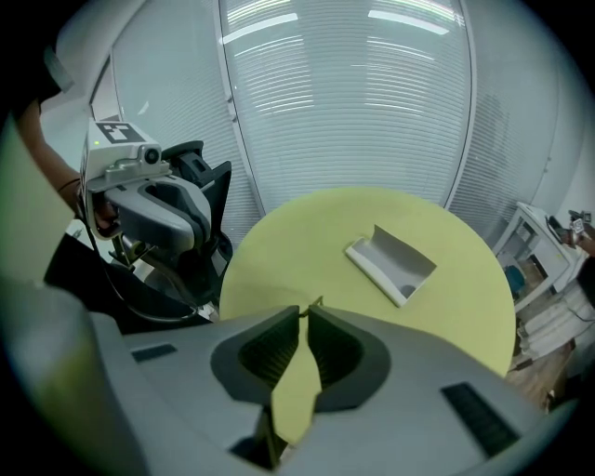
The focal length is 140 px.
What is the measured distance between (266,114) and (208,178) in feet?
1.292

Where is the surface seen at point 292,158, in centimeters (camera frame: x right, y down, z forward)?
(-4.1, -36.2, 60.6)

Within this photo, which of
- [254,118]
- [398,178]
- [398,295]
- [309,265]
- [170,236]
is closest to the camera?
[170,236]

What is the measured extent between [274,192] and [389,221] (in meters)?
0.566

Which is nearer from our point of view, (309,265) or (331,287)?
(331,287)

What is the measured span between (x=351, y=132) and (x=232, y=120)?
0.537 m

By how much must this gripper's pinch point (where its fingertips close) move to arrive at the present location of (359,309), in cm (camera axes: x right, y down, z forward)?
(11.1, 7.9, 11.7)

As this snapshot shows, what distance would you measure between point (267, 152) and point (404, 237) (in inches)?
25.87

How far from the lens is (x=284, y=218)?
46.0cm

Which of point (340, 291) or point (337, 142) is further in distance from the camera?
point (337, 142)

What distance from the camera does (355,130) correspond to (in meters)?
0.488

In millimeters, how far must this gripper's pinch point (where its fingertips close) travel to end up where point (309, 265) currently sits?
207

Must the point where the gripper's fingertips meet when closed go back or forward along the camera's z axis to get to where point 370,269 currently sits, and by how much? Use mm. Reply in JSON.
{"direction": "forward", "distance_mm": 156}

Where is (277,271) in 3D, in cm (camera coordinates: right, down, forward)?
(-5.4, 8.1, 31.0)

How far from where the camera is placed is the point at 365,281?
262 mm

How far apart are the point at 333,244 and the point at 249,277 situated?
0.714 feet

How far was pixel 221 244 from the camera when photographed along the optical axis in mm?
718

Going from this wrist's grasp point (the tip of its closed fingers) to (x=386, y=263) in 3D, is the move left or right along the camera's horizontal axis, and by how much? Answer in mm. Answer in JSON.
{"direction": "right", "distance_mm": 197}

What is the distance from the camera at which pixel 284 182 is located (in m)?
0.688

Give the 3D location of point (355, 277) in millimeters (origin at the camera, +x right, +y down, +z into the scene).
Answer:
(113, 87, 273)

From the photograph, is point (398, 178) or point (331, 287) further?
point (398, 178)

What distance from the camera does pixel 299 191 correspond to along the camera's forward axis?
0.705 metres

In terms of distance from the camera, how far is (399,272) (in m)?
0.258

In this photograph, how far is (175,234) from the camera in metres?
0.082

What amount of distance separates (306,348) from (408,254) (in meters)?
0.257

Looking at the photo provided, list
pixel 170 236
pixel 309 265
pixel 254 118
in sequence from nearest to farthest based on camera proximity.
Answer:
pixel 170 236
pixel 309 265
pixel 254 118

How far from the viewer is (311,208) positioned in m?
0.490
